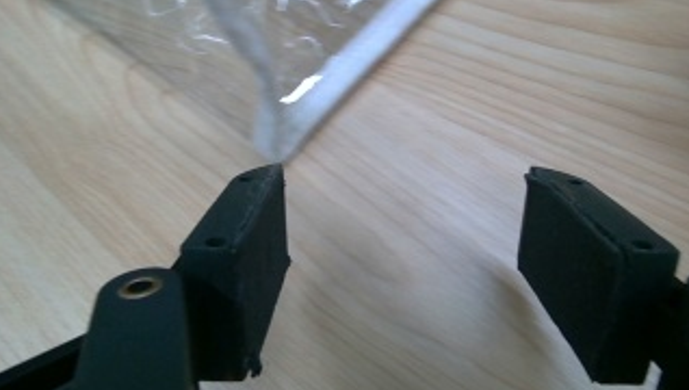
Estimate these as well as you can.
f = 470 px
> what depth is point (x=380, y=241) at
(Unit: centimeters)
12.3
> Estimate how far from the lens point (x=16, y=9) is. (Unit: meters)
0.197
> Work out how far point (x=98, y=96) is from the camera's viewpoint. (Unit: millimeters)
165
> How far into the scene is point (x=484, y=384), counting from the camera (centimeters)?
10.2
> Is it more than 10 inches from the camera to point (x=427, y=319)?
no
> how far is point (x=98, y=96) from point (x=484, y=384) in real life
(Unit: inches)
5.9
